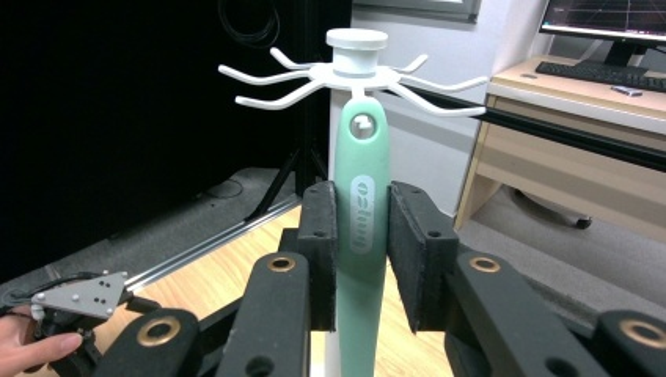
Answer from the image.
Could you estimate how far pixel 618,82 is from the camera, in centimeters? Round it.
Close to 120 cm.
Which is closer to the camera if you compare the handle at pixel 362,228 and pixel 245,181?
the handle at pixel 362,228
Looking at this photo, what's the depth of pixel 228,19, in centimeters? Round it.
About 140 cm from the camera.
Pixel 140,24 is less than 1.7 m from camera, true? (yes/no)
Yes.
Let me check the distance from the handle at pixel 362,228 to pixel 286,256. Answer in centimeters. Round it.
Estimated: 4 cm.
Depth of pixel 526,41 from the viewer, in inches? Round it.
Maybe 56 in.
